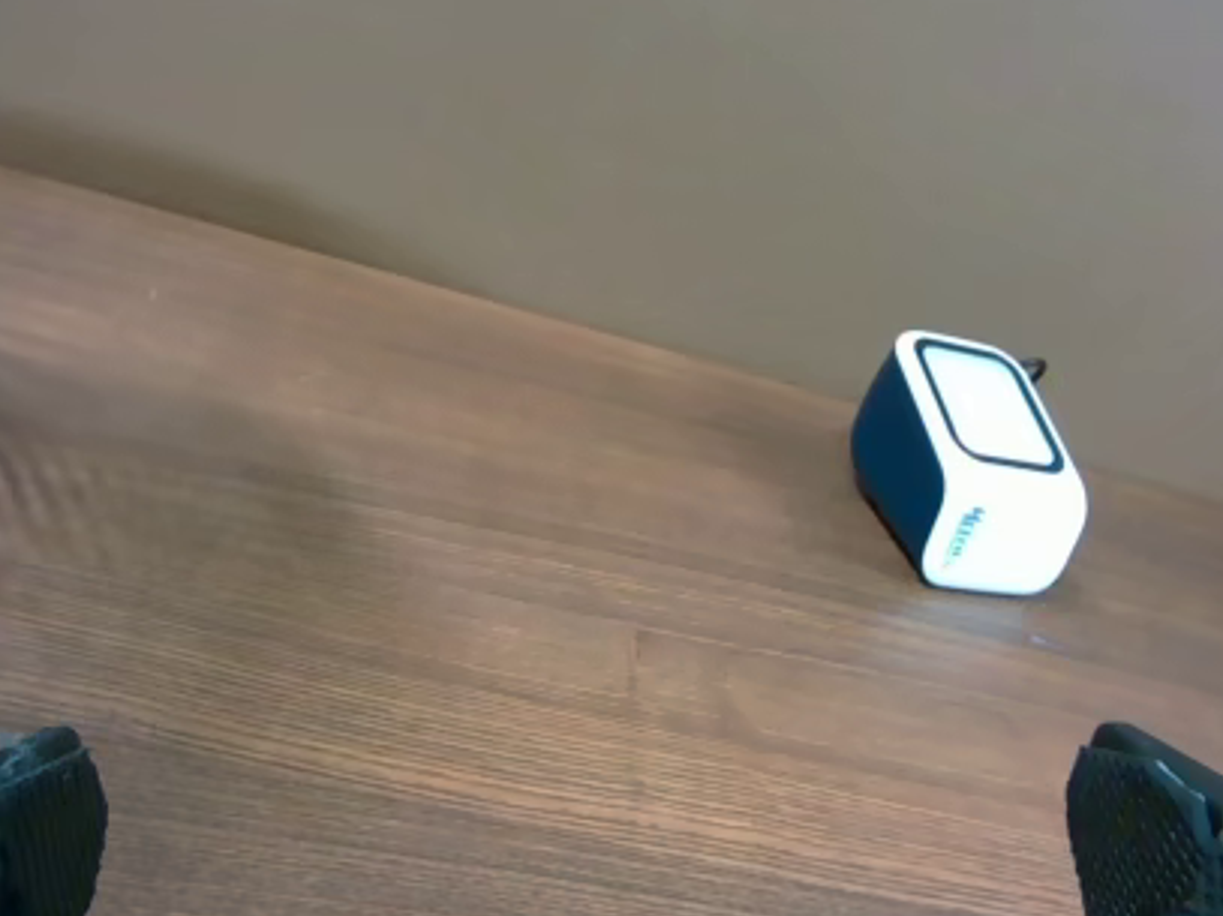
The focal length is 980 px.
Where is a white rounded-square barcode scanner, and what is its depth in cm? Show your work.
Location: (966, 473)
Edge pixels: (898, 340), (1025, 592)
Size in the image = sqrt((1025 - 898)**2 + (592 - 340)**2) = 282 px
Actual size ~ 14.4 cm
Distance from the camera = focal length * actual size / size in the image = 980 * 14.4 / 282 = 50.0 cm
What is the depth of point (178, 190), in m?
0.600
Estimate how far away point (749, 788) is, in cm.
33.8
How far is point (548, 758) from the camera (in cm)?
32.2
